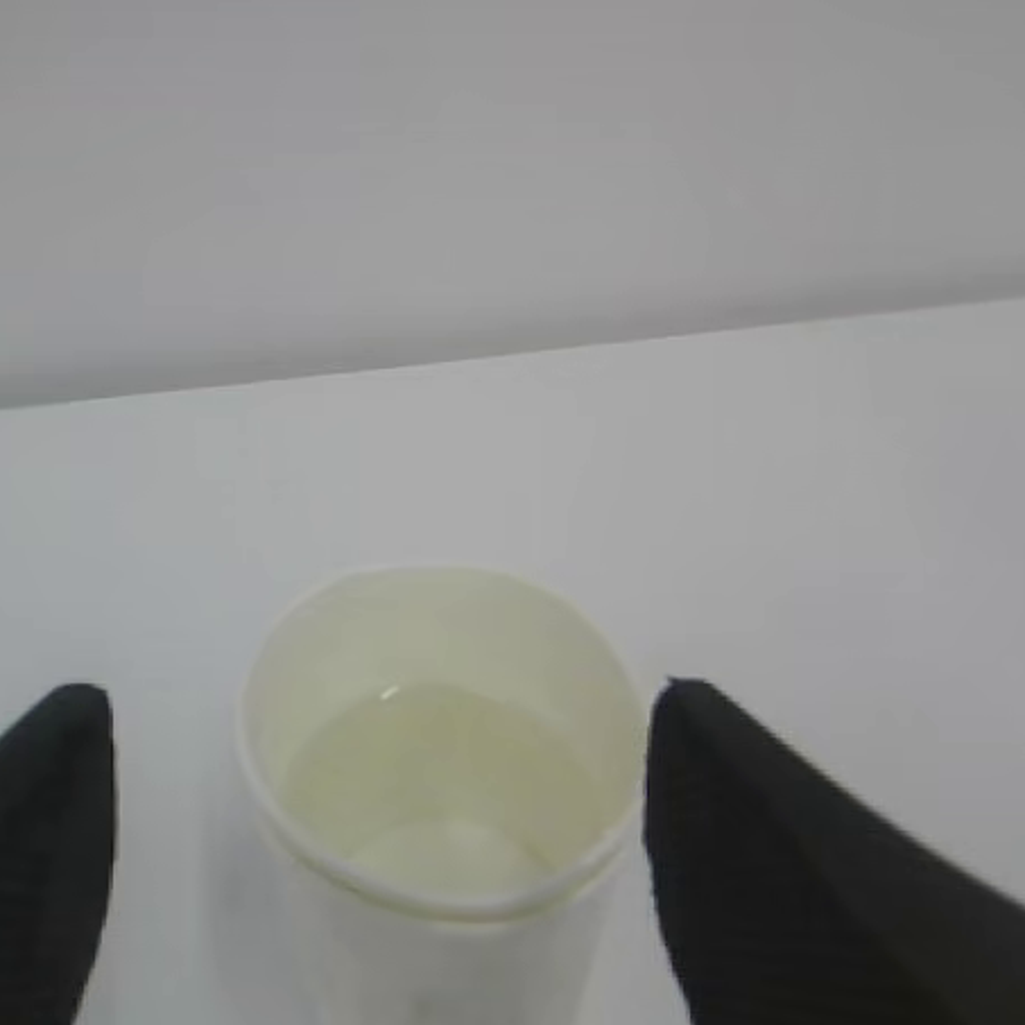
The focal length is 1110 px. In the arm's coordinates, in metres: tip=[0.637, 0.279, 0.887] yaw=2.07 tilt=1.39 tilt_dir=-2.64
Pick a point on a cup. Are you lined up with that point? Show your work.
Cup: pixel (444, 811)
Spot straight below the gripper: below the image
Offset right in the image: about 0.014 m
Offset up in the image: about 0.073 m
Image right, in the arm's axes = (cos(yaw), sin(yaw)) = (cos(2.07), sin(2.07)) = (-0.479, 0.878)
Image up, in the arm's axes = (-sin(yaw), cos(yaw)) = (-0.878, -0.479)
Move = offset right * image right + offset up * image up = 0.014 * (-0.479, 0.878) + 0.073 * (-0.878, -0.479) = (-0.071, -0.023) m
Goal = tip + move = (0.637, 0.279) + (-0.071, -0.023) = (0.566, 0.256) m
Distance to move = sqrt((-0.071)^2 + (-0.023)^2) = 0.075 m
Lined up (within 0.02 m)? 0.075 >= 0.02, so no
